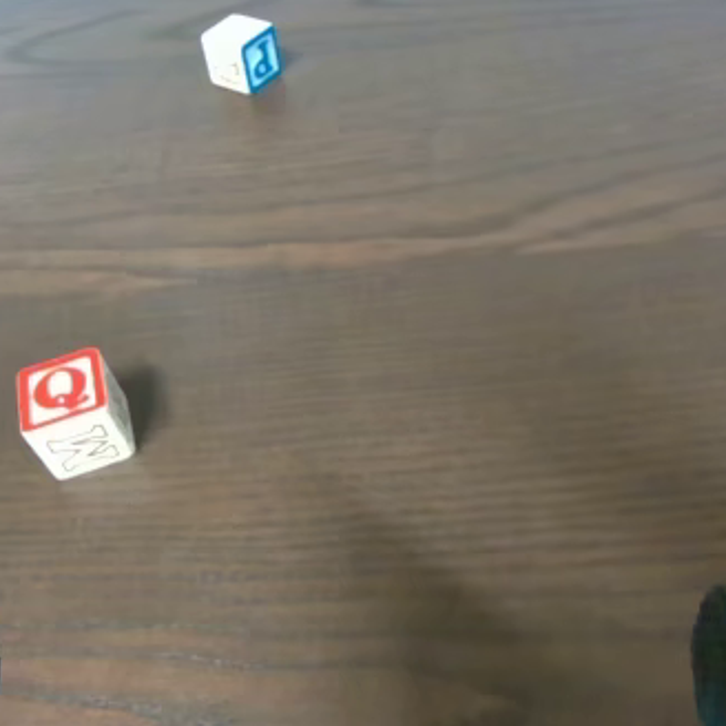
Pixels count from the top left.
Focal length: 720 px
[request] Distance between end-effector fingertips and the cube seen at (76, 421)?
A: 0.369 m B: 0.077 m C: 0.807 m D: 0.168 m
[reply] D
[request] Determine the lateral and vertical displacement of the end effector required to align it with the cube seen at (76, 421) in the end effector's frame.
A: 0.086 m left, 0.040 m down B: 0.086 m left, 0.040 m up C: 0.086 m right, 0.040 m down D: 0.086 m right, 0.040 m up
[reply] A
